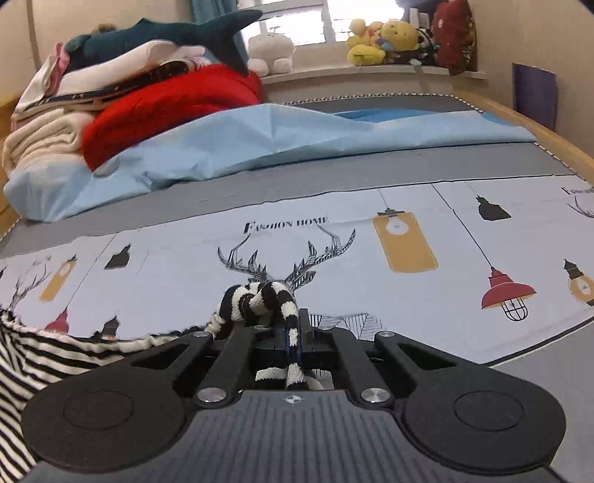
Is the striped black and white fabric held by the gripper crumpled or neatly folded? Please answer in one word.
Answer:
Crumpled
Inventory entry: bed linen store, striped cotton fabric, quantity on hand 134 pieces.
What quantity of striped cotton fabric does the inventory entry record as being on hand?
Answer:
The entry records 134 pieces on hand.
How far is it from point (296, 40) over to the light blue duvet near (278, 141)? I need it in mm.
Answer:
1650
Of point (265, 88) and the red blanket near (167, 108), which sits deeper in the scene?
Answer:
point (265, 88)
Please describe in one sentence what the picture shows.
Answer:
A black gripper holds a black and white striped fabric above a bed with a grey cover and a printed panel of antlers and lamps, with piled bedding and plush toys in the background.
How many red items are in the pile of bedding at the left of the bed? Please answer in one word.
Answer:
One
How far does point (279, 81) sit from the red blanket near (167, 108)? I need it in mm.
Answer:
602
